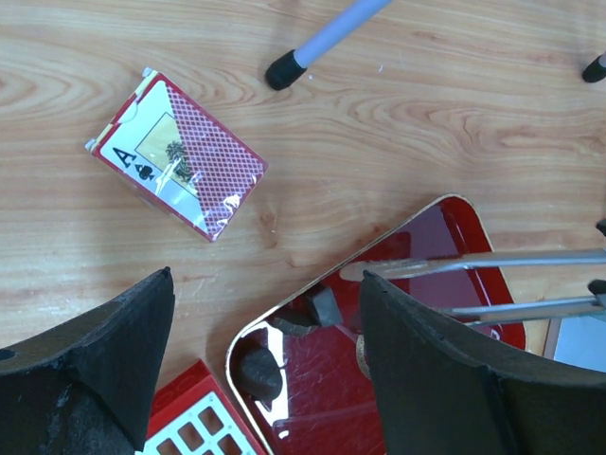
1. How far do the arm's fingertips sit from the card pack at (184, 171) in mm?
128
2. How far do the arm's fingertips sit from the chocolate at (324, 305) in mm?
141
